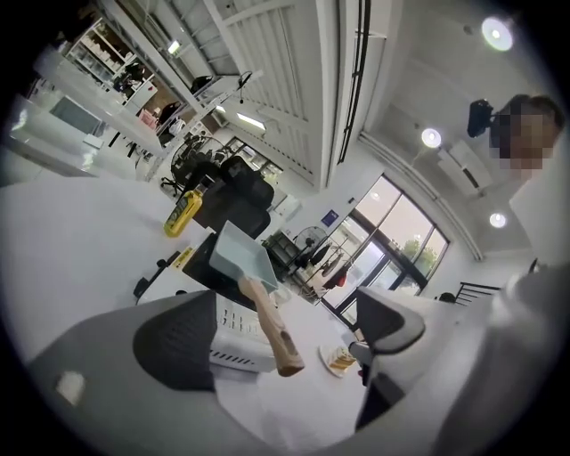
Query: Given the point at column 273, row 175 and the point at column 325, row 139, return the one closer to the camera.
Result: The point at column 325, row 139.
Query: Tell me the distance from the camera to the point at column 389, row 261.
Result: 3.40 meters.
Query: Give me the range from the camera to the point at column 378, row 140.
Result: 3.37 meters.
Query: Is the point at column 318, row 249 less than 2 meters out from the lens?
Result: No.
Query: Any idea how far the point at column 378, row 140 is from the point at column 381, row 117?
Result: 0.77 meters.
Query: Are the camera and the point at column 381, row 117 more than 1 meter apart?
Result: Yes.
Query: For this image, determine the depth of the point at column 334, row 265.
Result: 3.24 meters.
